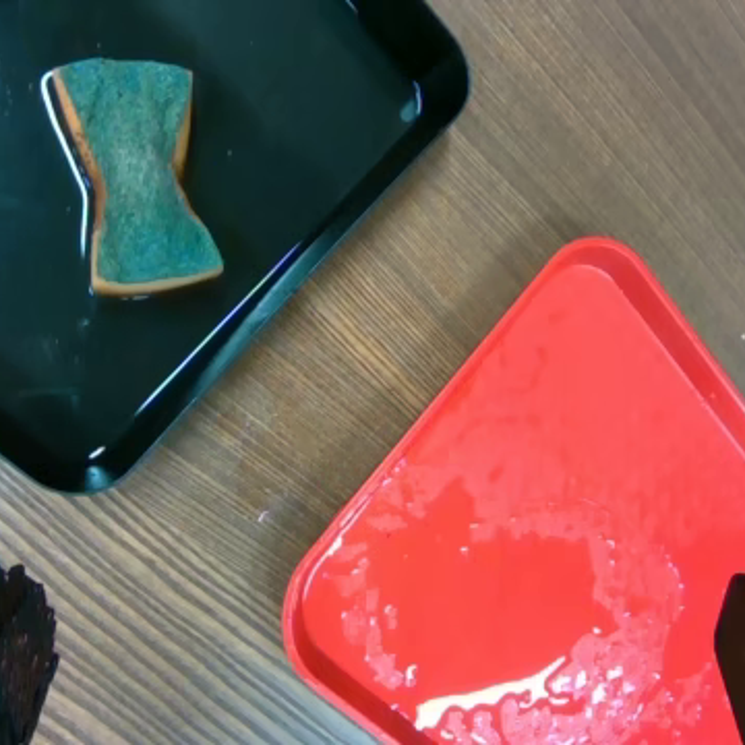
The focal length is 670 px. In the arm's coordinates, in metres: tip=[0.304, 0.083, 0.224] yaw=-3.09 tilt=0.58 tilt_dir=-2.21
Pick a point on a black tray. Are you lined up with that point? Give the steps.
Black tray: pixel (67, 371)
Spot straight below the gripper: (184, 435)
Error right in the image ≈ -0.051 m
Error up in the image ≈ 0.030 m
Image right, in the arm's axes = (cos(yaw), sin(yaw)) = (cos(-3.09), sin(-3.09)) = (-0.999, -0.052)
Image up, in the arm's axes = (-sin(yaw), cos(yaw)) = (0.052, -0.999)
Move = error right × image right + error up × image up = -0.051 × (-0.999, -0.052) + 0.030 × (0.052, -0.999) = (0.053, -0.027) m
Goal = tip + move = (0.304, 0.083) + (0.053, -0.027) = (0.357, 0.056) m
Length of the move = √(0.053² + (-0.027)²) = 0.059 m
Lined up (within 0.02 m)? 0.059 ≥ 0.02, so no
